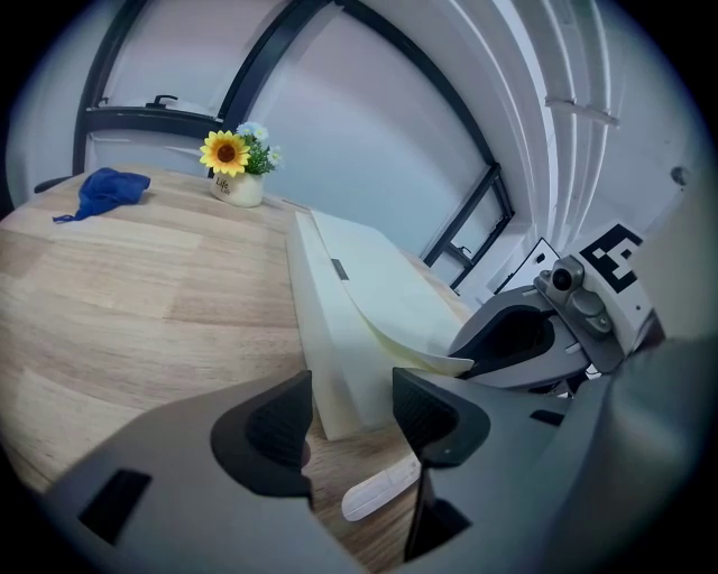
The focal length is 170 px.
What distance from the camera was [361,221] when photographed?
1.08m

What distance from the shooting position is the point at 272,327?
155 mm

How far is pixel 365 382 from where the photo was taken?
0.10 metres

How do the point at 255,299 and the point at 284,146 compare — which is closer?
the point at 255,299

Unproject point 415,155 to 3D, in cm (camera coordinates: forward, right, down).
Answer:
(87.2, 37.2, -83.2)

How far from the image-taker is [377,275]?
0.18 m

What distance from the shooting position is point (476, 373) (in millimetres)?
97

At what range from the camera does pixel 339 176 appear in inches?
32.79

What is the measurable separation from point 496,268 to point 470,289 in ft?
1.37

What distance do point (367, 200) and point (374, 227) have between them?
205 millimetres

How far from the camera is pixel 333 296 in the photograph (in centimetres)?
13.8

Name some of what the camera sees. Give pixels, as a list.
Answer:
- cover (388, 296)

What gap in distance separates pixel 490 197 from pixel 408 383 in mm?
2037

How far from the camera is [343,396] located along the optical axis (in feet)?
0.32

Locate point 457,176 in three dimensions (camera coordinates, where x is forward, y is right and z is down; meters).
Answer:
(1.067, 0.786, -0.867)

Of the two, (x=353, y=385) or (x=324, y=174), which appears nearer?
(x=353, y=385)

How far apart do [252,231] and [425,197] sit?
48.78 inches
